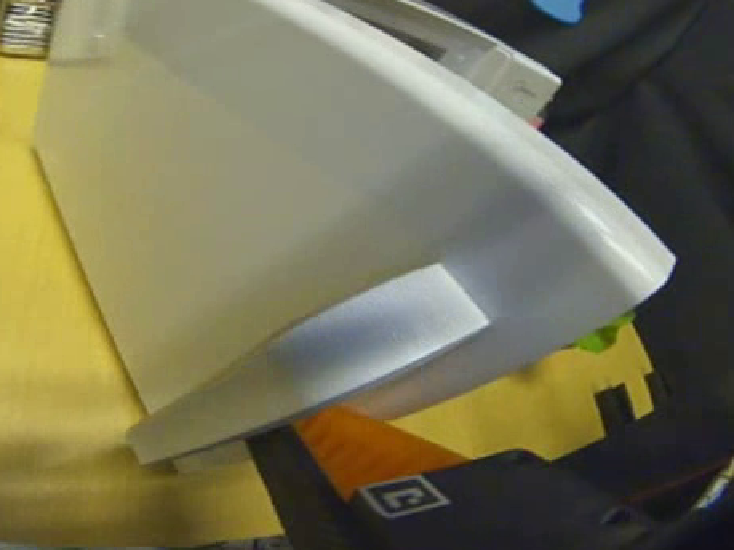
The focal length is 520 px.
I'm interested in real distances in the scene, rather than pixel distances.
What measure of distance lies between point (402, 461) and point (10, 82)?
1.803 feet

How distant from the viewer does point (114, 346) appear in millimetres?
272

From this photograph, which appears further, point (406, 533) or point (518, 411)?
point (518, 411)

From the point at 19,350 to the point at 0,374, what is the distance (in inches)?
0.86

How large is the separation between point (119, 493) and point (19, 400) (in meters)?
0.08

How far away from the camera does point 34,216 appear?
0.30 meters

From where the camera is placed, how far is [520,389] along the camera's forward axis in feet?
1.76

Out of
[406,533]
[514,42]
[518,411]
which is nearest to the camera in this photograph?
[406,533]

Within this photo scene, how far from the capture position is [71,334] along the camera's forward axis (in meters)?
0.26

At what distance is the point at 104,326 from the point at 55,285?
46 millimetres

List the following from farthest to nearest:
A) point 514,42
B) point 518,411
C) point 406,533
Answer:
point 514,42
point 518,411
point 406,533

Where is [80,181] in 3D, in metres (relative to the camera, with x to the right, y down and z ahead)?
(-0.167, -0.063, 0.261)

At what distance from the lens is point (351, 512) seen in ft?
0.30

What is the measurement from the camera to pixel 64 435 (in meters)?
0.22

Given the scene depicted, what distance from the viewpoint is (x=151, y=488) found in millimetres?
229

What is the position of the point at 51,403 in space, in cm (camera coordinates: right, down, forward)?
(-15.6, 8.3, 22.4)

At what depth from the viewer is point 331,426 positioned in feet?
0.43

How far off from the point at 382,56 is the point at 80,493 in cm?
24.4

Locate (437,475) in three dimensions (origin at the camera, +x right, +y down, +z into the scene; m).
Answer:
(0.019, 0.046, 0.101)

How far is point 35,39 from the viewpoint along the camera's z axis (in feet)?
1.44
